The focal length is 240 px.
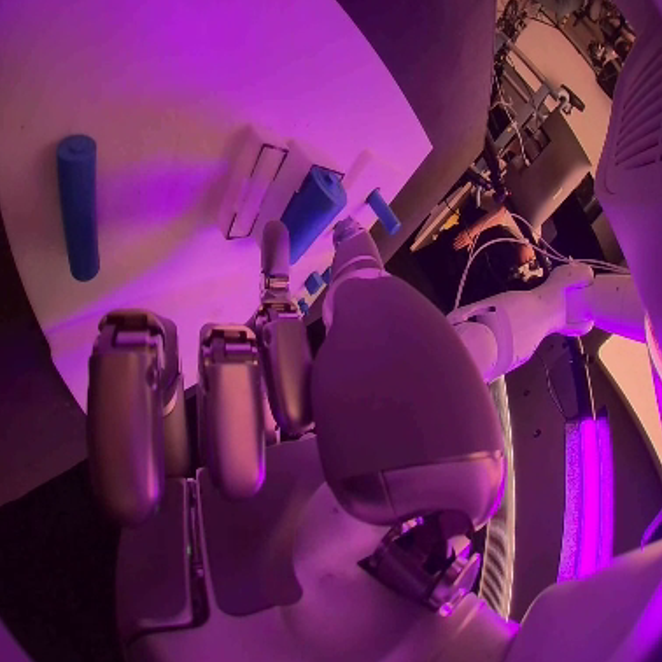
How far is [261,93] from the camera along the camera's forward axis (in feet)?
0.274

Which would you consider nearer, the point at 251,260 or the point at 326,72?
the point at 326,72

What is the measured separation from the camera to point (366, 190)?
226 mm

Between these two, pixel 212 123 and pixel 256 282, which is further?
pixel 256 282

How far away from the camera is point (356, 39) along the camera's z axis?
0.087 meters

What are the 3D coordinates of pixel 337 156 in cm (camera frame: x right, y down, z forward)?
(0.6, -10.6, 16.0)

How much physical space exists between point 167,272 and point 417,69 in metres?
0.225

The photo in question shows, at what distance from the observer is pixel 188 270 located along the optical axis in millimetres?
141

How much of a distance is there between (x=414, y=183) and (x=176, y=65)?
1.216ft

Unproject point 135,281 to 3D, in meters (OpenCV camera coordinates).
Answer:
(-0.116, -0.021, 0.109)

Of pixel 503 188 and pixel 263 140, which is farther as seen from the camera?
pixel 503 188

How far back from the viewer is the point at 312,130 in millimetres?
123

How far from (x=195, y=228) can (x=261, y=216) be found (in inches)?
1.66

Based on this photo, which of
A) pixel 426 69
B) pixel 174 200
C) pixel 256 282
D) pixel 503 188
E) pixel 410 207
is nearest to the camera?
pixel 174 200

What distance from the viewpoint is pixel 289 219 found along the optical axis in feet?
0.472

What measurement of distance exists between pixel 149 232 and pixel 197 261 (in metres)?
0.046

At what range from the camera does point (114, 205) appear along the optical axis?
0.227 ft

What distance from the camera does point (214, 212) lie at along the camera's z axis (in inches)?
4.77

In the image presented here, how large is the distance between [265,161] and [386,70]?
0.339 ft

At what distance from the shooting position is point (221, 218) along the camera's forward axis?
0.408 ft

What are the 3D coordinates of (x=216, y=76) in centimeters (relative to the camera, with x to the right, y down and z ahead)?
(-4.5, -8.0, 6.3)

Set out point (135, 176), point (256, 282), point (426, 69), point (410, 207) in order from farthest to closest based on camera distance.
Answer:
point (410, 207) > point (256, 282) > point (426, 69) > point (135, 176)
